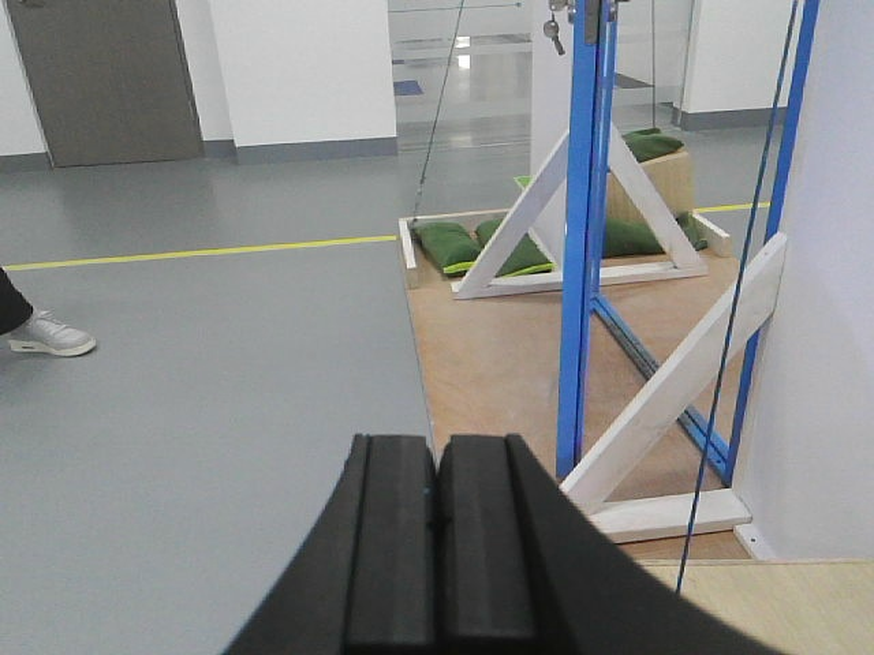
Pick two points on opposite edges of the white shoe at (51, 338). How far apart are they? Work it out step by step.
True span ≈ 11.1 cm
Edges: (50, 352), (54, 318)
Apparent span = √((54 − 50)² + (352 − 318)²) = 34 px
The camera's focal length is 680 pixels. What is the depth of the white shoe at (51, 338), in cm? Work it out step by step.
Distance from the camera = focal length × true span / apparent span = 680 × 11.1 / 34 = 222.0 cm
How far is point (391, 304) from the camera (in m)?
2.33
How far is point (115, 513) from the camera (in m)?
1.47
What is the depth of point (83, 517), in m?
1.47
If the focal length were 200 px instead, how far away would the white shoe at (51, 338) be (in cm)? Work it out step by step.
Distance from the camera = focal length × true span / apparent span = 200 × 11.1 / 34 = 65.3 cm
